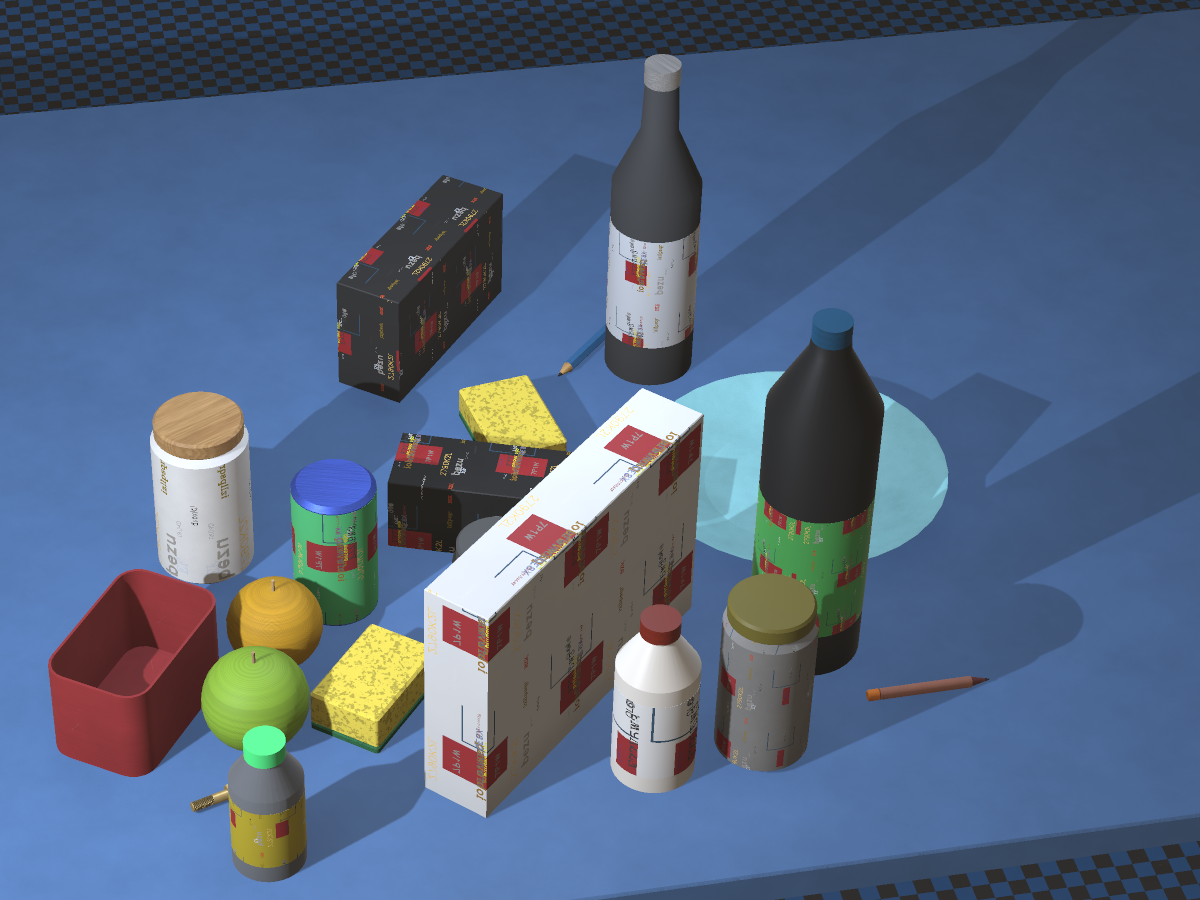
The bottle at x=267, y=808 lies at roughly 2.24 m from the camera.
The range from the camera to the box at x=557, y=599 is 2.31 m.
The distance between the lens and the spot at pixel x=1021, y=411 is 2.74 m.
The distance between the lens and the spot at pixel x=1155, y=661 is 2.50 m.
